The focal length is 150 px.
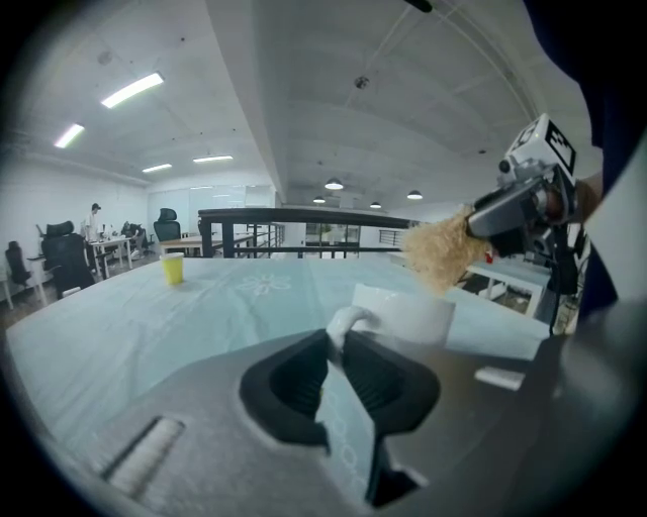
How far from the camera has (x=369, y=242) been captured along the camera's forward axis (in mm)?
6632

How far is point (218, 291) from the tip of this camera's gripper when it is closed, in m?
0.35

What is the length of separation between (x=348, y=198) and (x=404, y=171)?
2472mm

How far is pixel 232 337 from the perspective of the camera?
18.1cm

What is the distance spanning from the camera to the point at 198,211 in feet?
2.35

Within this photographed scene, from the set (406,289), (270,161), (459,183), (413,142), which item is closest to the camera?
(406,289)

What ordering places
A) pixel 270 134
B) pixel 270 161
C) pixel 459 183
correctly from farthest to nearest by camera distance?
pixel 459 183, pixel 270 161, pixel 270 134

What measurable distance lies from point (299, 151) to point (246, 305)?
16.834 feet

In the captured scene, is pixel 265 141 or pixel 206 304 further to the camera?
pixel 265 141

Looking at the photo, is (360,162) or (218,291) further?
(360,162)

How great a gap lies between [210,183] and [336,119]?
4555 millimetres

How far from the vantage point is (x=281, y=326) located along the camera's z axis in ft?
0.74

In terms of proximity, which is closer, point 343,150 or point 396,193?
point 343,150

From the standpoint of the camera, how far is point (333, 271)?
55.5cm

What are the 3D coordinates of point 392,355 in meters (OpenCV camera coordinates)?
(0.030, 0.049, 0.064)

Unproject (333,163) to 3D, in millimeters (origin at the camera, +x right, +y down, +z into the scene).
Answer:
(70, -3167, 4614)

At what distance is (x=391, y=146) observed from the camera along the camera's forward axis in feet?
12.60

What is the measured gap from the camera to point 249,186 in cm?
474.4

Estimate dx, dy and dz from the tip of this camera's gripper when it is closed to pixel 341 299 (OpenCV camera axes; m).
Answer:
(0.015, 0.042, 0.229)

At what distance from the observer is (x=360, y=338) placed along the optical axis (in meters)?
0.09

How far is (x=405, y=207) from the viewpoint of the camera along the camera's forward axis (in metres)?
6.34

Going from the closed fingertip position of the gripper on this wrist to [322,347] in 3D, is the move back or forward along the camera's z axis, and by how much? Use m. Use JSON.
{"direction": "back", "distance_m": 0.019}

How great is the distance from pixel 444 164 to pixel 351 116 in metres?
3.80

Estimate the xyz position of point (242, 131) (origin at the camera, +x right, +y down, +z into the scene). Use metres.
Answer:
(-2.344, -3.331, 2.999)

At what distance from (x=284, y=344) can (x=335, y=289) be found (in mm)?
325

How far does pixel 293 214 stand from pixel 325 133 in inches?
159.11

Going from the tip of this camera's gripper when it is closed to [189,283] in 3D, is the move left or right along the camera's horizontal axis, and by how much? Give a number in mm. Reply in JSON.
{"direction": "left", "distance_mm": 410}
